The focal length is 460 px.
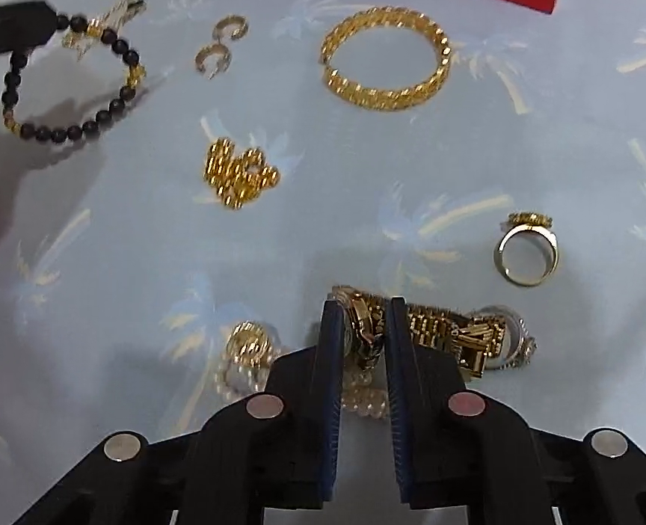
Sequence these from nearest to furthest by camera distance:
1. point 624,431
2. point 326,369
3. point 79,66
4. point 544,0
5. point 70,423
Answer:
point 326,369 < point 624,431 < point 70,423 < point 544,0 < point 79,66

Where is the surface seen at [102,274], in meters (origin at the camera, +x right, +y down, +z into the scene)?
(-0.086, 0.007, 0.166)

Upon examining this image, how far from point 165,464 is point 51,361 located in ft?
0.38

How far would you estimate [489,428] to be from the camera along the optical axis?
0.07 m

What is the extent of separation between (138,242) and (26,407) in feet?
0.27

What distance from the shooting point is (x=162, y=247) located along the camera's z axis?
166 millimetres

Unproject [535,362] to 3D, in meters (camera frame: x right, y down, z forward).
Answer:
(0.064, 0.032, 0.129)

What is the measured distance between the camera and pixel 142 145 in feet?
0.62

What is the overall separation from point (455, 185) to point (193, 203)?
0.10 m

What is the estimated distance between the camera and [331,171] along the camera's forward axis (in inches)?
6.62

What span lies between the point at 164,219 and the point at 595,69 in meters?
0.20

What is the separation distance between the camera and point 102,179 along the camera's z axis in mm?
185

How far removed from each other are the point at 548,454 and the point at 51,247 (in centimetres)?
19.2

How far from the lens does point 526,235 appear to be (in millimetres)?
146

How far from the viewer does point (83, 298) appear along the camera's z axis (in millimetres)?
163

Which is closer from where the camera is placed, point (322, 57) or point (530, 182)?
point (530, 182)

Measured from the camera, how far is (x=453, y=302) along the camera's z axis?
0.466ft

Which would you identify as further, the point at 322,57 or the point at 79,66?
the point at 79,66

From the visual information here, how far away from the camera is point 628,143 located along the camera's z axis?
0.499ft

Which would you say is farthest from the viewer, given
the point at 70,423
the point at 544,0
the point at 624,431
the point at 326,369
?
the point at 544,0

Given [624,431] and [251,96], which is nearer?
[624,431]

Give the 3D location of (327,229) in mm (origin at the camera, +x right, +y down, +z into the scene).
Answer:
(2, -11, 159)

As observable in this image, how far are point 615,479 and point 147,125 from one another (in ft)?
0.69
